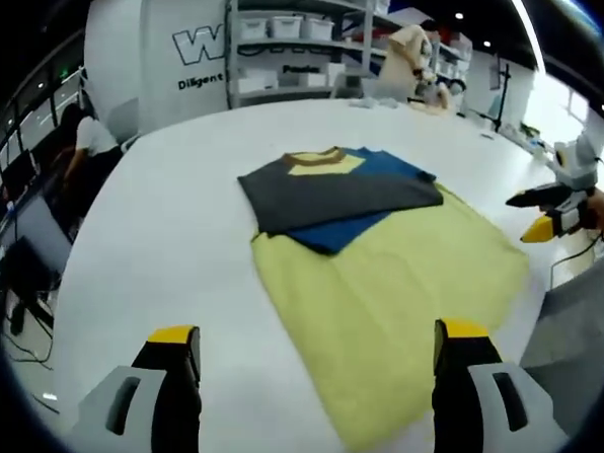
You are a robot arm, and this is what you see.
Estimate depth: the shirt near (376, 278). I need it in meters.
I'd say 0.205 m.
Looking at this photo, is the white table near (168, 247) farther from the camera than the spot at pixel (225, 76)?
No
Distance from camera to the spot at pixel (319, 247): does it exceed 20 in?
No
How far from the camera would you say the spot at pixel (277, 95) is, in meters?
It's about 2.209 m away.
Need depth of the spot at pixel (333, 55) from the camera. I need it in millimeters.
Maybe 2272 mm.
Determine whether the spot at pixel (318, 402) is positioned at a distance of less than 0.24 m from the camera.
Yes
